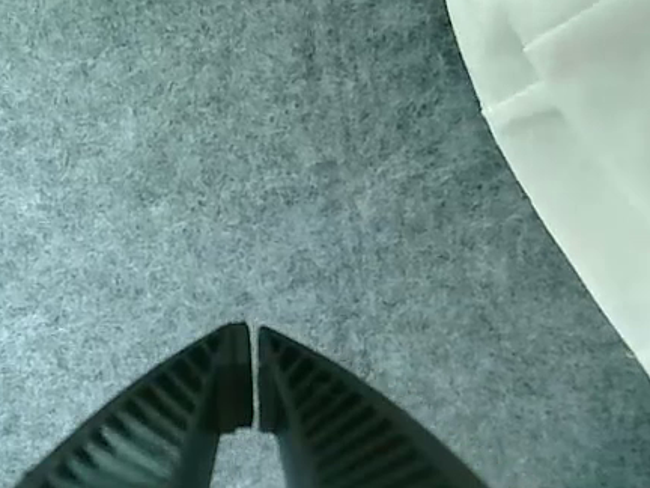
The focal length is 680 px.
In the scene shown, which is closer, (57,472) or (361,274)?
(57,472)

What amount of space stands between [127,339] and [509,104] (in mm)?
134

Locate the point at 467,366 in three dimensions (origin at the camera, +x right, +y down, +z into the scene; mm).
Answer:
(41, 36, 204)

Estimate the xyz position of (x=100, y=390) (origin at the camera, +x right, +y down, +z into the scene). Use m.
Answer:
(-0.073, 0.048, 0.221)

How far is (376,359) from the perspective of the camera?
0.672 ft

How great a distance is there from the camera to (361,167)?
19.1cm

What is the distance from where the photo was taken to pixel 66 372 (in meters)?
0.220

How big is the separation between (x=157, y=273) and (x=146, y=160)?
0.035m

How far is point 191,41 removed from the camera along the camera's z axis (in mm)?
190

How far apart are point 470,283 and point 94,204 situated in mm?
114

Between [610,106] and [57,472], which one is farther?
[610,106]

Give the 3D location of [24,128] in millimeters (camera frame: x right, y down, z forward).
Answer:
(-91, -35, 203)

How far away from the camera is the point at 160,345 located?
215 mm

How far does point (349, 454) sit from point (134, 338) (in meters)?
0.134

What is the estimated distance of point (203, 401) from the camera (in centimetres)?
10.7

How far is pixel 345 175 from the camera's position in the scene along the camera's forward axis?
192 millimetres

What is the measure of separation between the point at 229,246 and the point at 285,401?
9.8 cm

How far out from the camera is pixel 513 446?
0.210 metres

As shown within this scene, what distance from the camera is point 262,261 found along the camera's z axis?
0.202m

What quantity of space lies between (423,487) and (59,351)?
161mm
